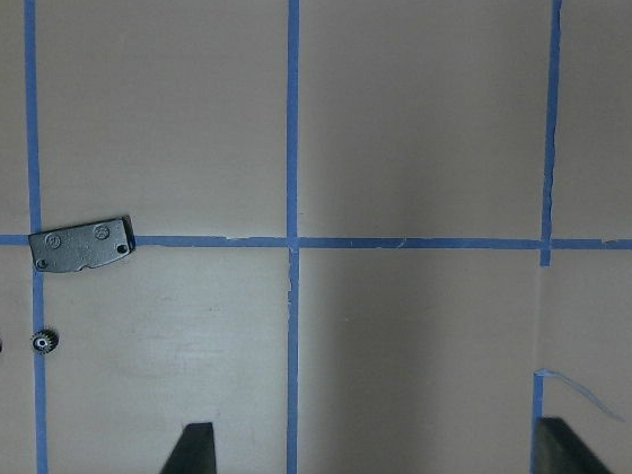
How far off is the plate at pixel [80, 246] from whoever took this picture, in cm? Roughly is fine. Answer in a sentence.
From the look of it, the plate at pixel [80, 246] is 49 centimetres from the camera.
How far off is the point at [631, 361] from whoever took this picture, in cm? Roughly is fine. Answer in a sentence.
From the look of it, the point at [631, 361] is 50 centimetres from the camera.
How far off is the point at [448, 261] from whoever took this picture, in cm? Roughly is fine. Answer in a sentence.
From the look of it, the point at [448, 261] is 50 centimetres from the camera.
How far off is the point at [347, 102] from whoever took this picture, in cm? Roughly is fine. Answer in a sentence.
From the look of it, the point at [347, 102] is 49 centimetres from the camera.
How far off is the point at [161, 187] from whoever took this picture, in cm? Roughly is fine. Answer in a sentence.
From the look of it, the point at [161, 187] is 49 centimetres from the camera.
